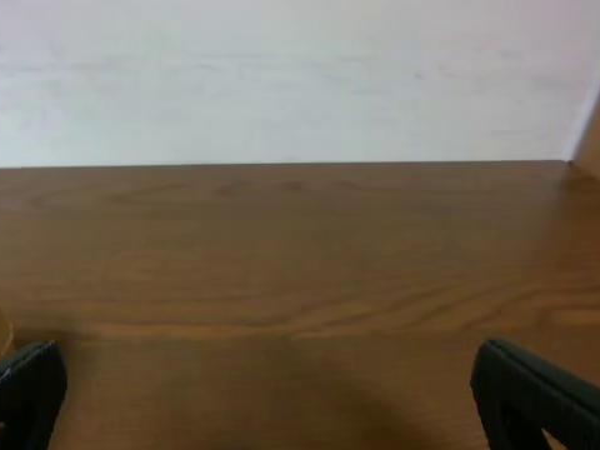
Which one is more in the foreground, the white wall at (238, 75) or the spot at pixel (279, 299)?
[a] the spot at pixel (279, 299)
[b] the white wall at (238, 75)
a
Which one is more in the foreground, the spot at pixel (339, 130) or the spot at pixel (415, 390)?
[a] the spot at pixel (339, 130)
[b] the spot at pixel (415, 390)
b
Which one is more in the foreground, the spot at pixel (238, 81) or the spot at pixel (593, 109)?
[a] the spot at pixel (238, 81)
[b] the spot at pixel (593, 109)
a
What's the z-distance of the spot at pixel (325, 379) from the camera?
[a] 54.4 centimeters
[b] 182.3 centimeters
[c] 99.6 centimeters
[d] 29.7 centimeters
d
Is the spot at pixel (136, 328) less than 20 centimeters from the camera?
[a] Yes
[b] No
b
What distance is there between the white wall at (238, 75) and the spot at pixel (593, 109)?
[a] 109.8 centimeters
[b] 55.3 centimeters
b
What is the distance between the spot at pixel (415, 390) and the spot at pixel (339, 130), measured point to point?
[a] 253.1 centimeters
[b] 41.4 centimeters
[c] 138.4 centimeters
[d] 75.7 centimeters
b
